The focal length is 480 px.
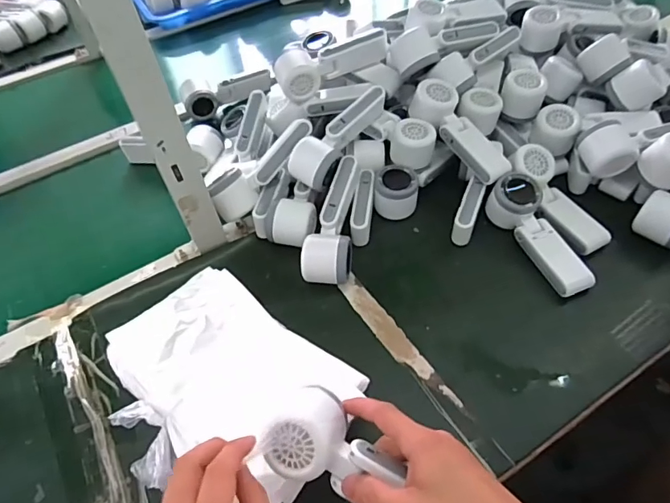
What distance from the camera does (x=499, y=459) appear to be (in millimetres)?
452

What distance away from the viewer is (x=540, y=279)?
57.4cm

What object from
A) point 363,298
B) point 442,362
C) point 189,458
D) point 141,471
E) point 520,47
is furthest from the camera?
point 520,47

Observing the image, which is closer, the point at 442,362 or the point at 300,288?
the point at 442,362

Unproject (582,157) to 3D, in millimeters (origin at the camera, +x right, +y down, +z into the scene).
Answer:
(327, -124, 628)

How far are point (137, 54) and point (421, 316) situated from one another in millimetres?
395

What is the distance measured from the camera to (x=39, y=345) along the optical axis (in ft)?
1.854

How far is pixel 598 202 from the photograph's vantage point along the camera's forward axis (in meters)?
0.653

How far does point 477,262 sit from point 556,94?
30.2 centimetres

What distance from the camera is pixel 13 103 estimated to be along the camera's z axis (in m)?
1.914

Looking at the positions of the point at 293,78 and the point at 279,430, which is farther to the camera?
the point at 293,78

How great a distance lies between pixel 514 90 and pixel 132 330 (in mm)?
576

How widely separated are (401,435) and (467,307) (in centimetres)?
24.3

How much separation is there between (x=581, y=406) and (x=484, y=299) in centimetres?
14.8

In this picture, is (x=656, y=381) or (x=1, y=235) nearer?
(x=1, y=235)

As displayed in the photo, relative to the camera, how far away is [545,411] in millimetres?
476

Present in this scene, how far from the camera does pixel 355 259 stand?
614 millimetres

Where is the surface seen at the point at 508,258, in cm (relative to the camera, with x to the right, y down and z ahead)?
(21.8, 0.9, 59.7)

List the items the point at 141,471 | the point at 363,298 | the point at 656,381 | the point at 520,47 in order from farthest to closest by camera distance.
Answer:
the point at 656,381
the point at 520,47
the point at 363,298
the point at 141,471

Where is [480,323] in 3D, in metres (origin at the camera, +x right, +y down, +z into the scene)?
(0.166, 0.082, 0.540)

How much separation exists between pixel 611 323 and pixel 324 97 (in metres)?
0.484

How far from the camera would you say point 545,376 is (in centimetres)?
50.4

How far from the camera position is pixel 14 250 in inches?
26.92
